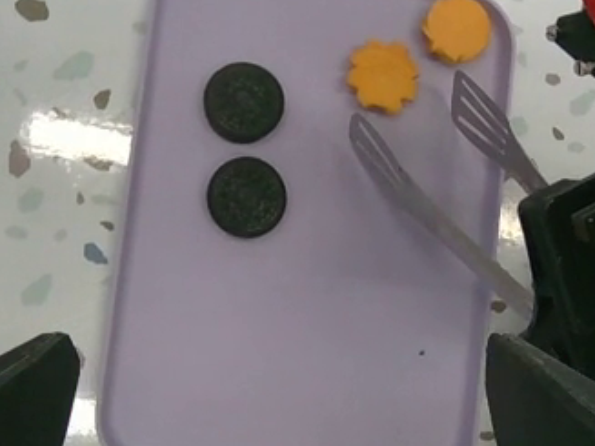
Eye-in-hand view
Prompt: the depth at pixel (299, 97)?
Response: 42.3 cm

Prompt: What is the Euclidean distance between pixel (206, 355) and pixel (231, 73)?
Response: 16.2 cm

Prompt: Tell me the distance from the viewpoint to pixel (217, 126).
Response: 40.4 cm

